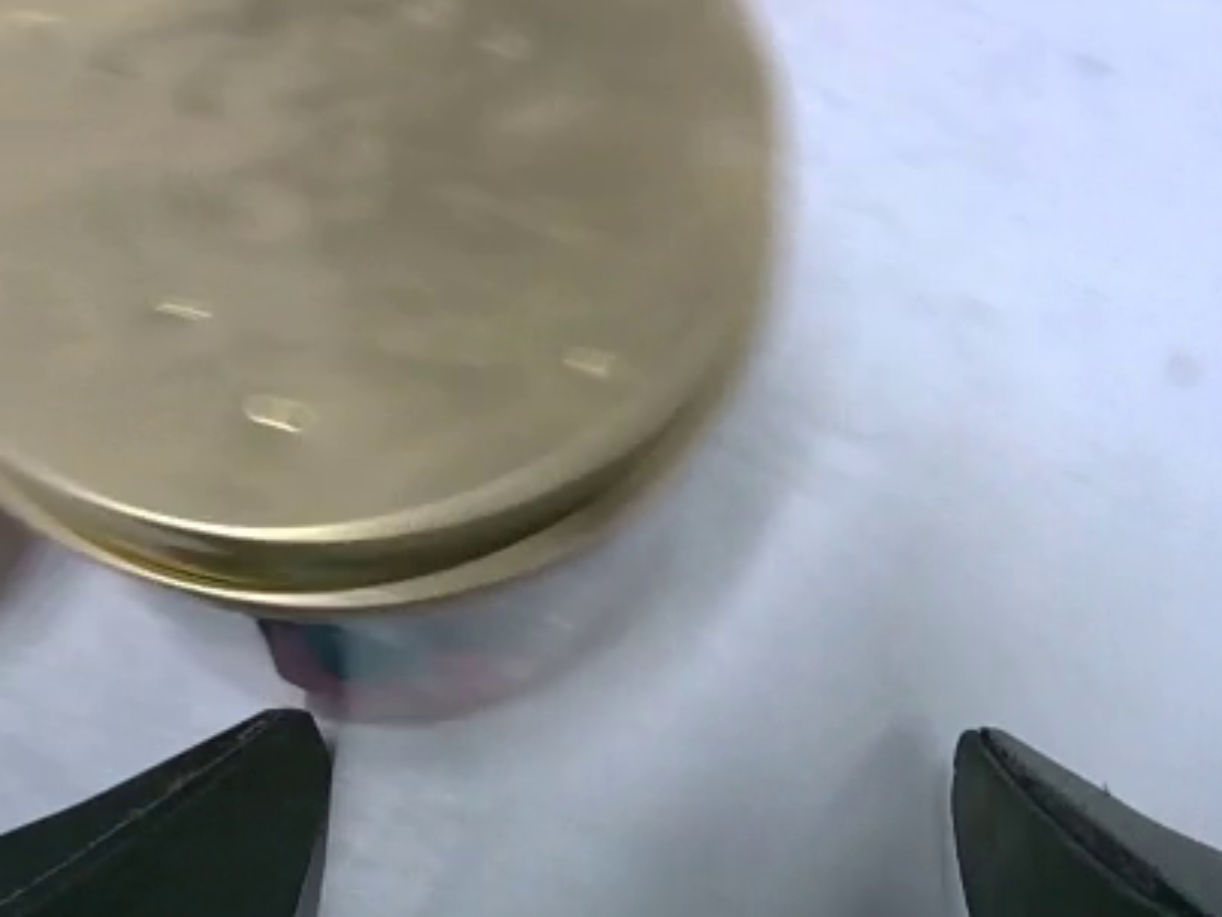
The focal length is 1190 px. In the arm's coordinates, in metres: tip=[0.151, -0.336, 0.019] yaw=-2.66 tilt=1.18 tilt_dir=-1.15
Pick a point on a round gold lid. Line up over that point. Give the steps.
Round gold lid: at (309, 221)
Where the gripper would land: (622, 763)
Error right in the picture ≈ -0.033 m
Error up in the picture ≈ 0.033 m
Picture right, in the arm's axes = (cos(yaw), sin(yaw)) = (cos(-2.66), sin(-2.66)) = (-0.886, -0.463)
Picture up, in the arm's axes = (-sin(yaw), cos(yaw)) = (0.463, -0.886)
Move = error right * picture right + error up * picture up = -0.033 * (-0.886, -0.463) + 0.033 * (0.463, -0.886) = (0.045, -0.014) m
Target = tip + move = (0.151, -0.336) + (0.045, -0.014) = (0.196, -0.350) m
Distance to move = sqrt(0.045^2 + (-0.014)^2) = 0.047 m
Lined up to begin with (within 0.02 m)? 0.047 >= 0.02, so no
